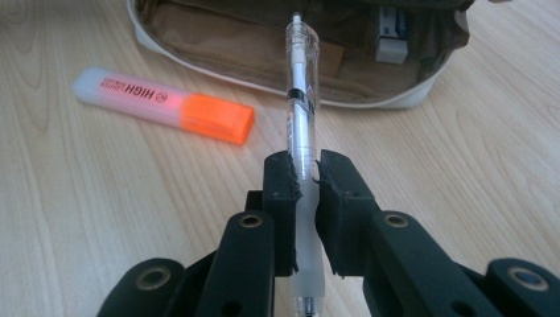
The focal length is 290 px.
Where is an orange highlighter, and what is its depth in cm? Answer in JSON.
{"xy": [164, 103], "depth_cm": 17.4}
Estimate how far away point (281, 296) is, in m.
0.132
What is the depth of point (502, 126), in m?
0.173
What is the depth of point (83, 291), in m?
0.143
